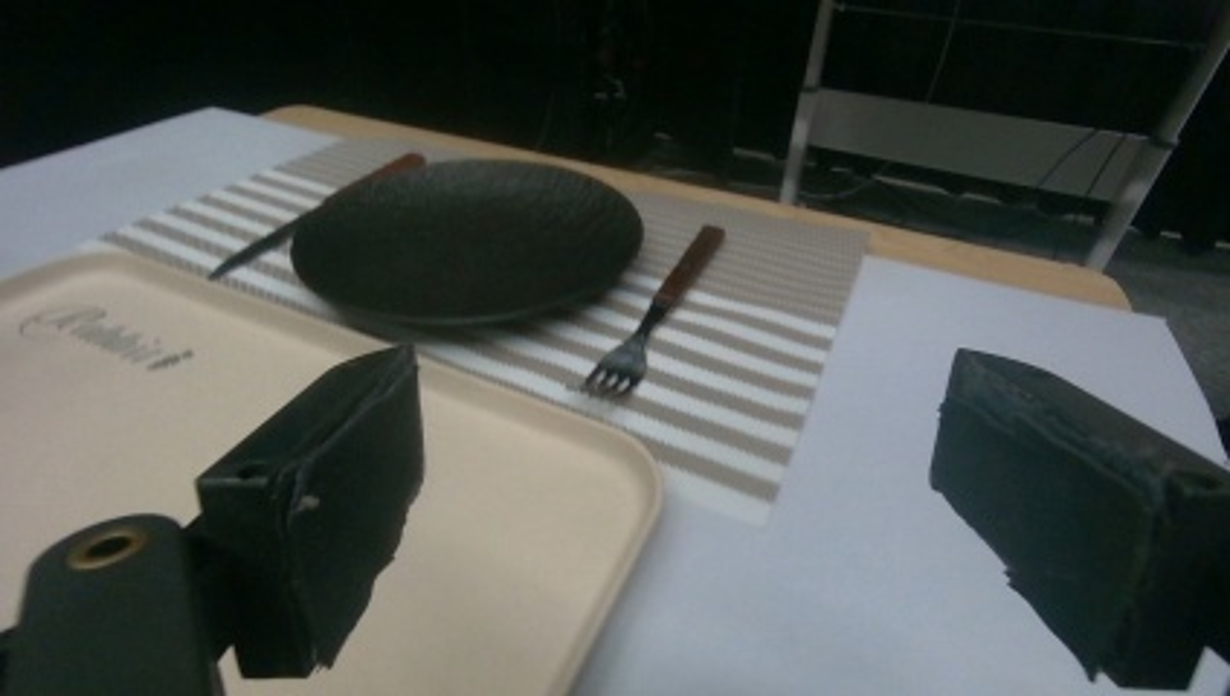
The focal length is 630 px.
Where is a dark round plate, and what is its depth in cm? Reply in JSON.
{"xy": [468, 242], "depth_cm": 40.2}
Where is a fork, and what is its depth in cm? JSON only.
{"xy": [659, 311], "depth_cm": 35.4}
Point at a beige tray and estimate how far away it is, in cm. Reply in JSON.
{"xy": [131, 392], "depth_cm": 29.0}
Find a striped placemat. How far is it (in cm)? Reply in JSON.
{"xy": [741, 384], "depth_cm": 31.1}
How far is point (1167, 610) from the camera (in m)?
0.062
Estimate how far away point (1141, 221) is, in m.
1.802
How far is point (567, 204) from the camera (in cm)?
43.3
